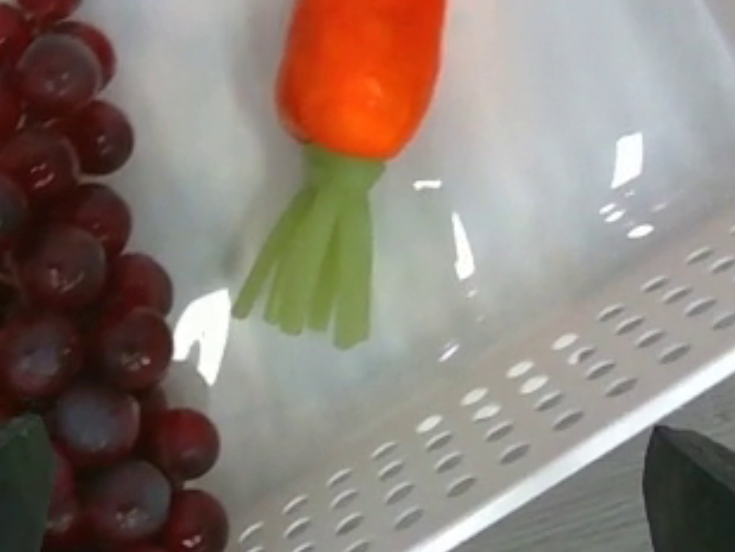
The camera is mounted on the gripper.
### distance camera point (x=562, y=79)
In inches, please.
Approx. 11.8 inches

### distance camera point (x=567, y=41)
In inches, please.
Approx. 11.8 inches

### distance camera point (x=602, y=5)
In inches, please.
Approx. 11.7 inches

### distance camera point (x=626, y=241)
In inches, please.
Approx. 12.1 inches

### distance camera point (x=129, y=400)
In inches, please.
Approx. 9.8 inches

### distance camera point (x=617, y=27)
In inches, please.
Approx. 11.8 inches

